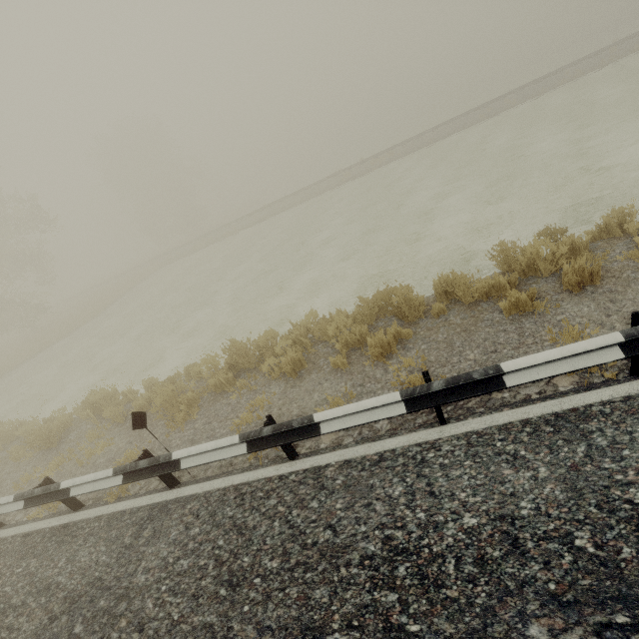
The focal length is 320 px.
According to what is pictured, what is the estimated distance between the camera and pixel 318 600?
8.88ft

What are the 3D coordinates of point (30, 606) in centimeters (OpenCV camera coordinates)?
(-353, 351, 390)

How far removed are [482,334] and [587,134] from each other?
14532 millimetres

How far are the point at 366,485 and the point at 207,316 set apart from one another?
12.0 metres

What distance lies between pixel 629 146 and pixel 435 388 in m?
13.0

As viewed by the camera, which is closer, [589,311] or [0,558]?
[589,311]

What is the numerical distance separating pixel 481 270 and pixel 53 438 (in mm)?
11096

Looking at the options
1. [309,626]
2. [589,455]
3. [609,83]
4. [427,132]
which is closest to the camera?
[309,626]

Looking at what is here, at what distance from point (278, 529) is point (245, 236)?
102 ft

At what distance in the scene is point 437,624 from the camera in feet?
7.47

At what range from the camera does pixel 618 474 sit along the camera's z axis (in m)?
2.59

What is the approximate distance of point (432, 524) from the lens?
2.84 meters

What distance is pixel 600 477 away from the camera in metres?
2.63

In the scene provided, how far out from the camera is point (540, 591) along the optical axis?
221 cm

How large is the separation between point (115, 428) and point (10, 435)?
515cm

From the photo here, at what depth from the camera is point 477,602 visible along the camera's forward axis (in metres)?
2.29

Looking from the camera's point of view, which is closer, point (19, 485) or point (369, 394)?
point (369, 394)

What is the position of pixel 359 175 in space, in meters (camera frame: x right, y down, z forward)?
(3.77, -13.44, 29.77)

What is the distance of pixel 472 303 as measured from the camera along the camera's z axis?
18.8 ft

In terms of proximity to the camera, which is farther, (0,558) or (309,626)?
(0,558)

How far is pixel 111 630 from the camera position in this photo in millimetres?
3225

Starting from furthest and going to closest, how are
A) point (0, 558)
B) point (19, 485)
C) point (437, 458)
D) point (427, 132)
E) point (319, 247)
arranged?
point (427, 132) > point (319, 247) > point (19, 485) > point (0, 558) > point (437, 458)

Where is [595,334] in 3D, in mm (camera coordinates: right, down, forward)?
(3520, 197, 4074)
